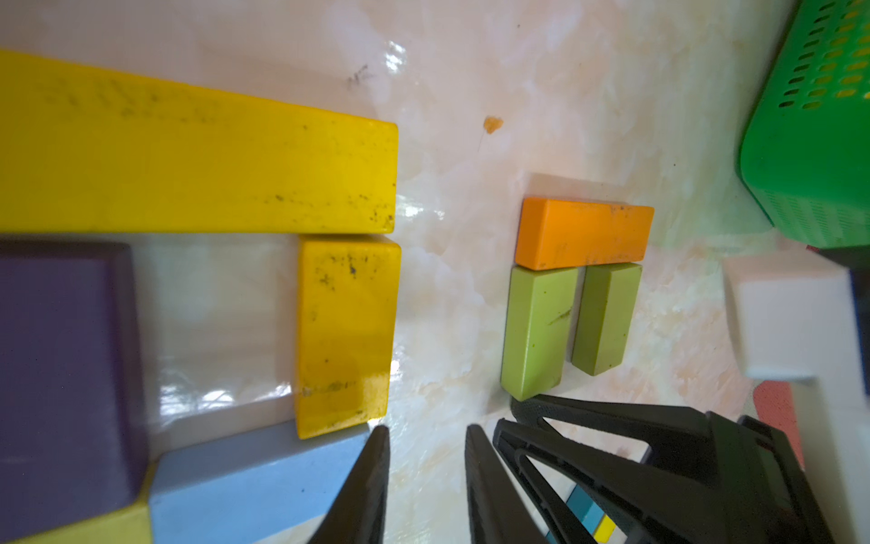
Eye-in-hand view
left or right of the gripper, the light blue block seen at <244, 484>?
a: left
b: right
a: left
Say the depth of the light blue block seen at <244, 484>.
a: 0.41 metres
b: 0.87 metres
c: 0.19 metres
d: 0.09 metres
d: 0.09 metres
